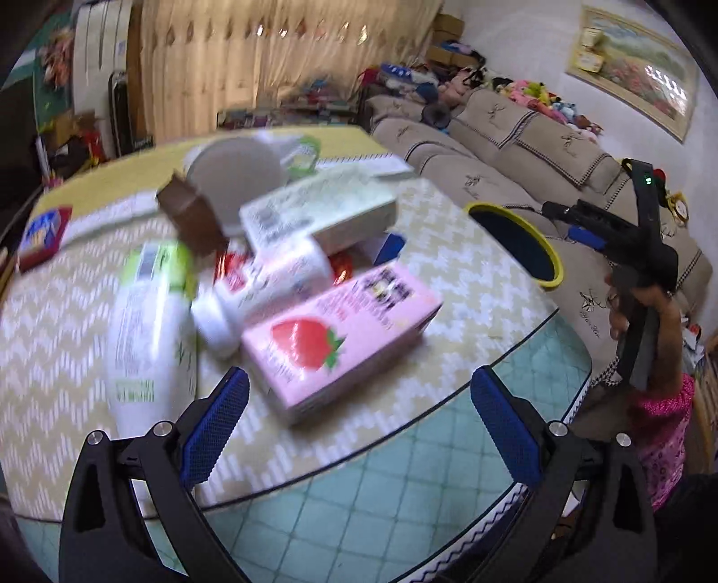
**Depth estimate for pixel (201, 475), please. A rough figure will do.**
6cm

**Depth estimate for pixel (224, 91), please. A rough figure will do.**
186cm

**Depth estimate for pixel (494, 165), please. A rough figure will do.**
153cm

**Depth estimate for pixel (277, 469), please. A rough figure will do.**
13cm

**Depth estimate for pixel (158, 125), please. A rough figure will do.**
174cm

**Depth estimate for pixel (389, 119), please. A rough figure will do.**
173cm

